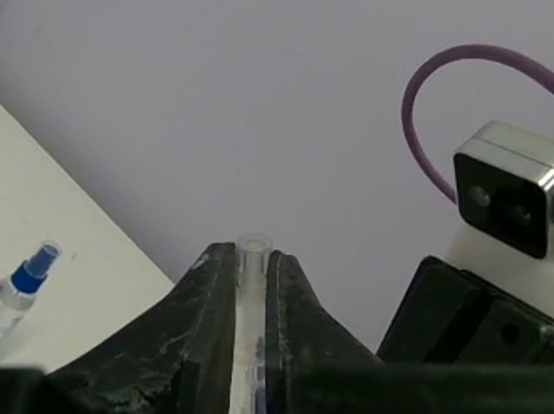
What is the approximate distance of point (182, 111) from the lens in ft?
2.83

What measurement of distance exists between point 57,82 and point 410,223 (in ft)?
1.69

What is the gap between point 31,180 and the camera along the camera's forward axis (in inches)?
31.66

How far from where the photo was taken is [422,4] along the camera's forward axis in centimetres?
75.3

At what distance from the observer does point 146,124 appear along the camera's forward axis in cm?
87.9

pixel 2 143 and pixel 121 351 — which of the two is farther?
pixel 2 143

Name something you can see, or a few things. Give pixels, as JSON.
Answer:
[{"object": "purple cable", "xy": [496, 54]}]

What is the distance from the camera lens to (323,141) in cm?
81.2

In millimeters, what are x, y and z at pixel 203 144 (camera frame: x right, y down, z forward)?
(-95, -81, 859)

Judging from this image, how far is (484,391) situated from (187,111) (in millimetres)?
846

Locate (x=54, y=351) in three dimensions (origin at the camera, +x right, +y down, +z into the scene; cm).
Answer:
(-20.6, 13.3, 61.1)

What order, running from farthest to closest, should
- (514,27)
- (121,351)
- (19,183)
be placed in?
1. (19,183)
2. (514,27)
3. (121,351)

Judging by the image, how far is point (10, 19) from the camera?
918mm

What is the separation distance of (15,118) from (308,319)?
93.1 centimetres

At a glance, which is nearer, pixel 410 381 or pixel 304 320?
pixel 410 381

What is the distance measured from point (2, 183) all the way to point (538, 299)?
0.66 meters

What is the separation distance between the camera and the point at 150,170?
0.89 meters

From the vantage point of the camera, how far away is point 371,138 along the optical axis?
79.4 cm
